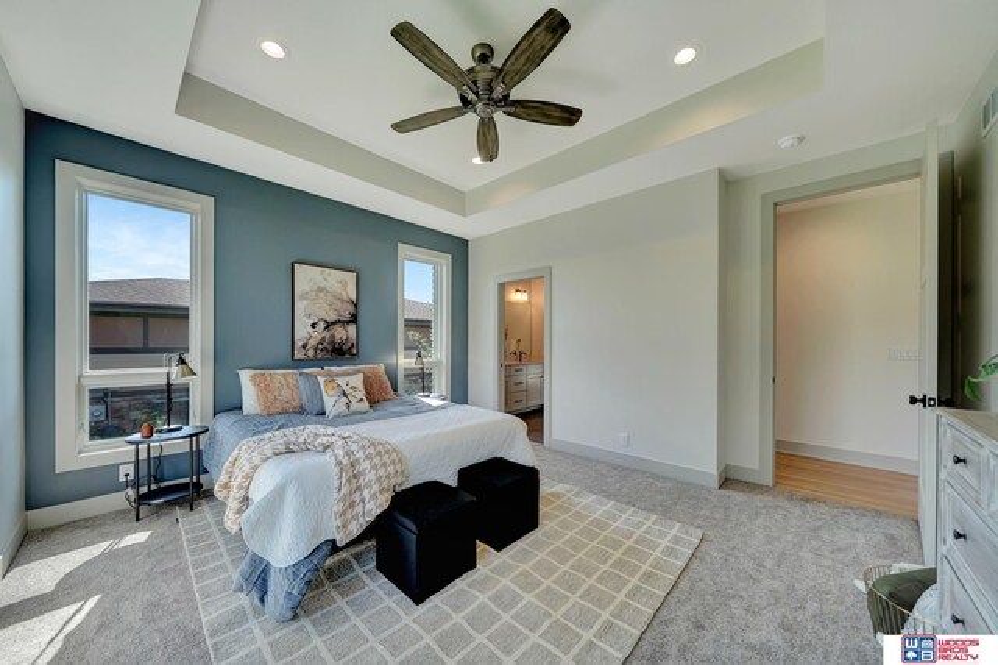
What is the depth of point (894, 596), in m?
1.395
